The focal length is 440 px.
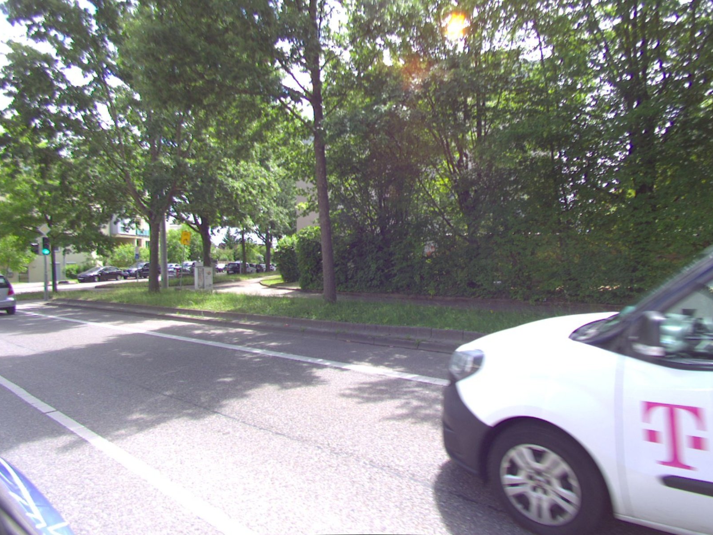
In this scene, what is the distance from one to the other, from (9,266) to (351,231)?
41.4 meters

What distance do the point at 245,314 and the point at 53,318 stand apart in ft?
29.6

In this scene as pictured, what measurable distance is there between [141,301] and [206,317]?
637 cm

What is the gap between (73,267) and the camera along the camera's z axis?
53219 mm

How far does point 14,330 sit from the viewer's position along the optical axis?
13145mm

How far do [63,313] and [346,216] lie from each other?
40.4ft

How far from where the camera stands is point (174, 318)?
1374 cm

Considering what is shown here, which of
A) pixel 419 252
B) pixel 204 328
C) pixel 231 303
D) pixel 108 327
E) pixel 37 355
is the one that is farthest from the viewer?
pixel 419 252

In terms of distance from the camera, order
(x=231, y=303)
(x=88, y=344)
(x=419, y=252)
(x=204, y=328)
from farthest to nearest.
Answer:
(x=419, y=252), (x=231, y=303), (x=204, y=328), (x=88, y=344)

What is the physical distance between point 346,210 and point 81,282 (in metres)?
35.8

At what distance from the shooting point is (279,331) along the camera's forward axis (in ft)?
33.5

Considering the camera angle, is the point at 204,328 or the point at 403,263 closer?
the point at 204,328

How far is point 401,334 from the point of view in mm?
8446

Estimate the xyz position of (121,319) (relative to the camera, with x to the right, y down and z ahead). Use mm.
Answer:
(-7845, 1702, 15209)

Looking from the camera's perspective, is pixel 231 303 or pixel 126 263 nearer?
pixel 231 303

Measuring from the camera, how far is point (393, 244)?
653 inches

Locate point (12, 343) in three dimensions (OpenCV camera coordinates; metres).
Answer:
(-7.88, 1.68, 10.53)

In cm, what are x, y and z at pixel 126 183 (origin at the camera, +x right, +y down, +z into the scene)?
(-975, -348, 1925)

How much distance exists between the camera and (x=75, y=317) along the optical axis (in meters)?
16.6

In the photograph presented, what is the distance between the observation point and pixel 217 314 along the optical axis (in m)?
12.8

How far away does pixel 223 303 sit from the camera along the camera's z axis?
14970 mm

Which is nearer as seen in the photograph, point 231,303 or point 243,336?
point 243,336

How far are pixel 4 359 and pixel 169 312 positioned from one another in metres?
6.07
